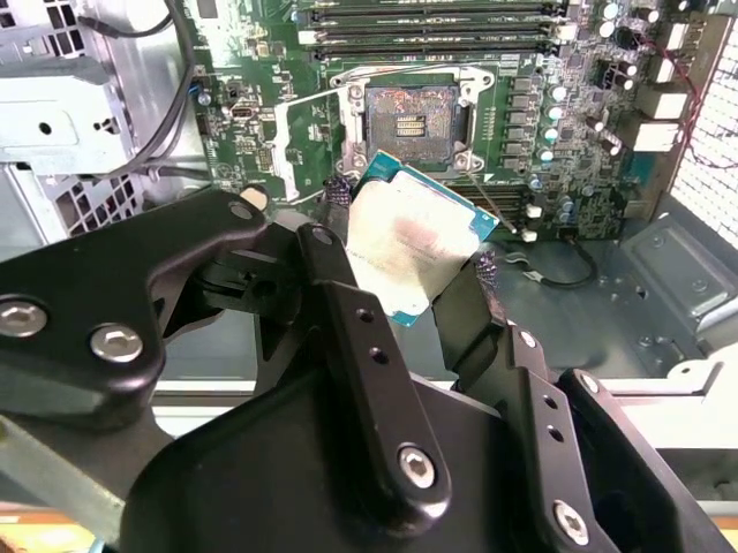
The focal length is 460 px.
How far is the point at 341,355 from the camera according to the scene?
7.7cm

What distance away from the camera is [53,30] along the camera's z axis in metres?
0.26

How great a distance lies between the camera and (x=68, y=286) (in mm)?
68

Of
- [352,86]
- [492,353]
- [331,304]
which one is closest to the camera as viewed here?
[331,304]

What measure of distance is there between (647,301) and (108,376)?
0.28 m

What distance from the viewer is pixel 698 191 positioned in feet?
0.86

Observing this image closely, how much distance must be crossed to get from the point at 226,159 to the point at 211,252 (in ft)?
0.82

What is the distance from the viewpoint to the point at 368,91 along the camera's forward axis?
28.8cm

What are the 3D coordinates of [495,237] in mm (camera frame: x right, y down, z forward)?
(98, -28, 350)

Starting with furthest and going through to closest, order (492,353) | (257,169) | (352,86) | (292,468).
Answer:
(257,169)
(352,86)
(492,353)
(292,468)

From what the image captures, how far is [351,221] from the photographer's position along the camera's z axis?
0.453 feet

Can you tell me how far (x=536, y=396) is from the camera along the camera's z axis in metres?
0.09

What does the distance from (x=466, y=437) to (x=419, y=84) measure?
0.25 metres

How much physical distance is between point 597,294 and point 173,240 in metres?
0.28

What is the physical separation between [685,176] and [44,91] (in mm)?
352

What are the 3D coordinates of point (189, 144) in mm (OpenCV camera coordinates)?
(-128, -94, 330)

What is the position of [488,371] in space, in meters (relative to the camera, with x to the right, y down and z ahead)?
(0.030, 0.024, 0.115)

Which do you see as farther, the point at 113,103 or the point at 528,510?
the point at 113,103

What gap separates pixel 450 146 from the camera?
30.8 centimetres

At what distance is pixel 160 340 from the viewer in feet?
0.23

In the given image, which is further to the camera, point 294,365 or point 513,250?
point 513,250

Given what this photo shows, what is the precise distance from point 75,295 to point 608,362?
0.851 ft

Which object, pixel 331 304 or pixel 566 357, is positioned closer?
pixel 331 304
